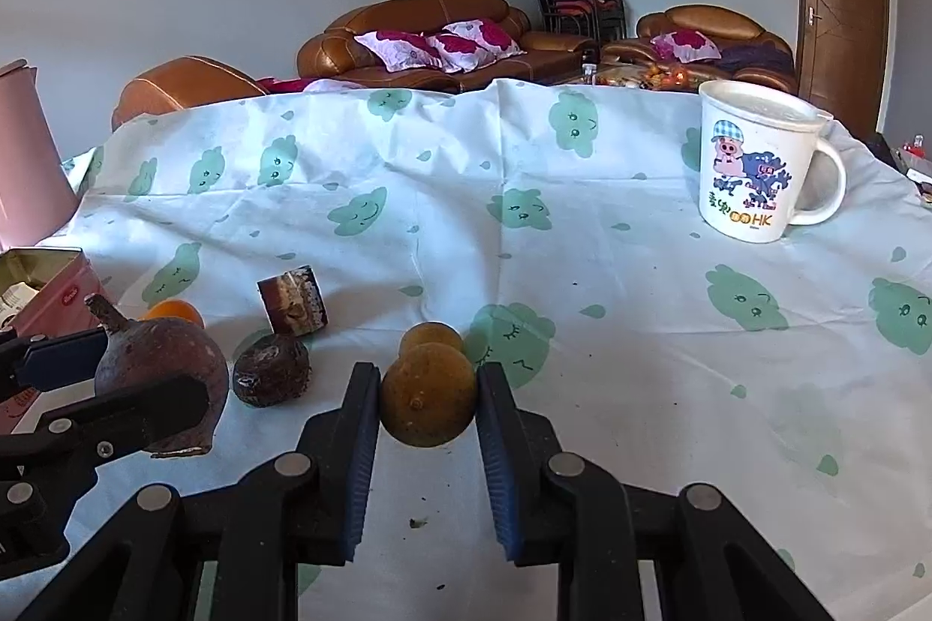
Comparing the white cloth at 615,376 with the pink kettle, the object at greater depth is the pink kettle.
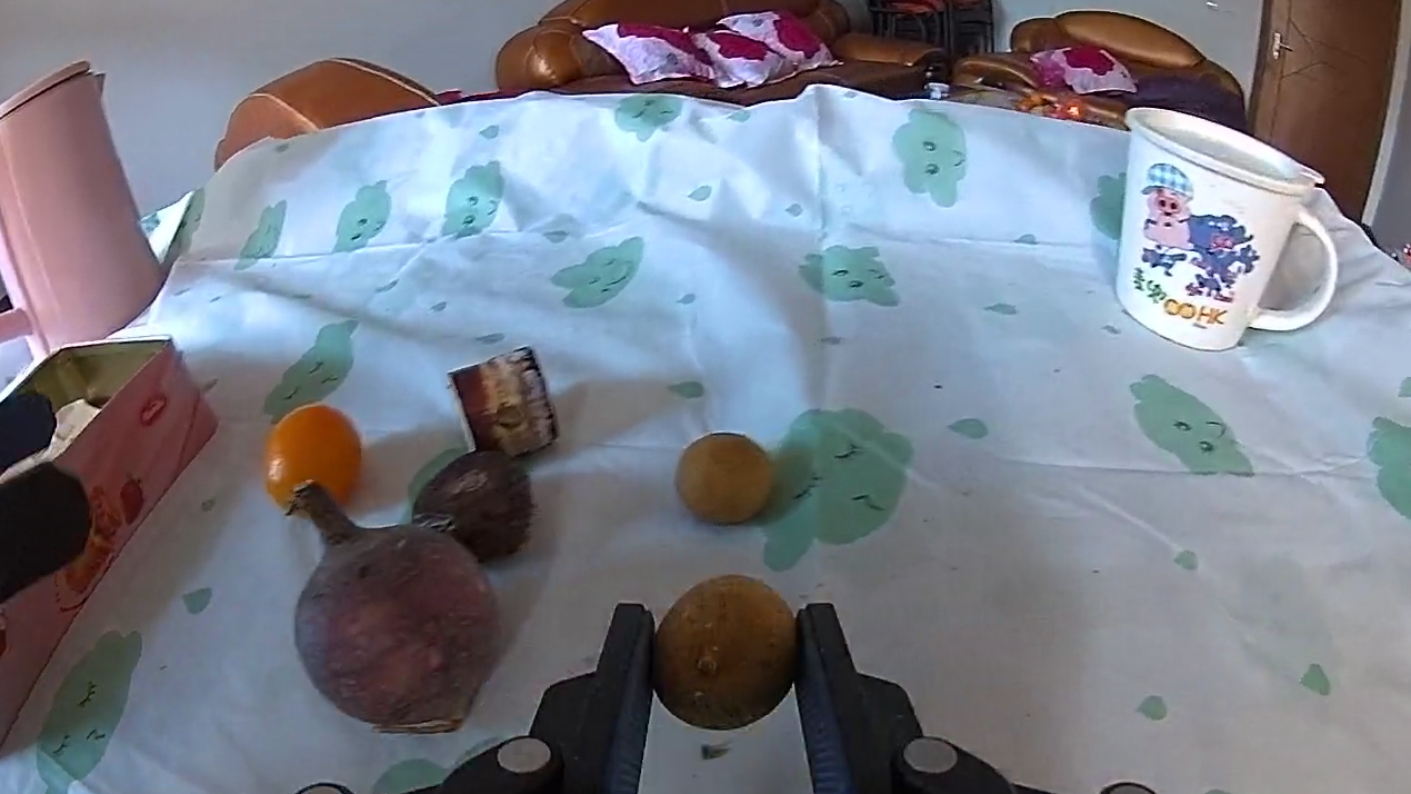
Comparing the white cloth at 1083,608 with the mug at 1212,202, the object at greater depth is the mug.
